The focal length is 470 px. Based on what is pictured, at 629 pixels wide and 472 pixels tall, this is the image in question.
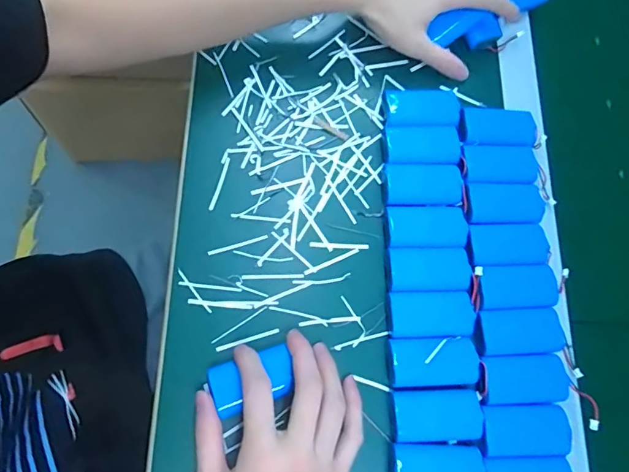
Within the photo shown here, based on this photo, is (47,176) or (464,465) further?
(47,176)

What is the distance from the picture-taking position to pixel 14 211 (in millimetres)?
1022

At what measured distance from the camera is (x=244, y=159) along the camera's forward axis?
0.413m

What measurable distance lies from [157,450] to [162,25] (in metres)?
0.321

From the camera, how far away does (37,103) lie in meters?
0.885

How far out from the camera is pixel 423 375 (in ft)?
1.204

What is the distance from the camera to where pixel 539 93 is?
1.605ft

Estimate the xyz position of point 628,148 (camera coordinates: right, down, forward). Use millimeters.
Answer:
(318, -89, 477)

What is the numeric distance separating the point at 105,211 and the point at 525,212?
36.72 inches

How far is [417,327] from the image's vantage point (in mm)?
378

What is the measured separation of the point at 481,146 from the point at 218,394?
0.308m

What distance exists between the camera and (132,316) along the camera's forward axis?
50.5cm

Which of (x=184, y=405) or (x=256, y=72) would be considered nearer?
(x=184, y=405)

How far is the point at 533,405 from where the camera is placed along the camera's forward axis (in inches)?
14.56

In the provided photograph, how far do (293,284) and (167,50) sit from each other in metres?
0.218

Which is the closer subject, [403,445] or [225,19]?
[403,445]

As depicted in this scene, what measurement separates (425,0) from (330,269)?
0.254 m

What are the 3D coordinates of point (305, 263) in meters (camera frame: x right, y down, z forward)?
(-0.007, 0.023, 0.393)

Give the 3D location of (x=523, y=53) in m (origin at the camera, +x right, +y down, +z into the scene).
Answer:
(0.215, -0.188, 0.483)

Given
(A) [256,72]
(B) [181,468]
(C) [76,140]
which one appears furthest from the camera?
(C) [76,140]

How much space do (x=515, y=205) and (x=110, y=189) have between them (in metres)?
0.953

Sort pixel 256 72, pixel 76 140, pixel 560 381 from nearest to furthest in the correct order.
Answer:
pixel 560 381 → pixel 256 72 → pixel 76 140

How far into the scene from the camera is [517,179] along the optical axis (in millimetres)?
423
